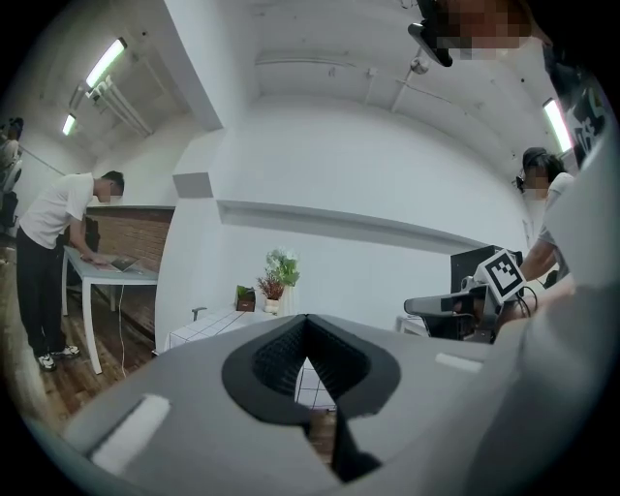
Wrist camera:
Prompt: Estimate how far the vase located at column 286, row 298 lies from the spot at pixel column 292, row 165 in the physical scene. No need to be exact.
Response: 0.99 metres

Prompt: Depth estimate for the vase located at column 286, row 298, please. No need to be exact.
Response: 0.47 metres

Prompt: camera to the spot at pixel column 268, row 205 longer than camera to the spot at pixel column 203, row 318?
Response: yes

Prompt: Estimate the real-world distance between the spot at pixel column 203, row 318 and the spot at pixel column 281, row 201. No need to be exact.
Response: 0.83 metres

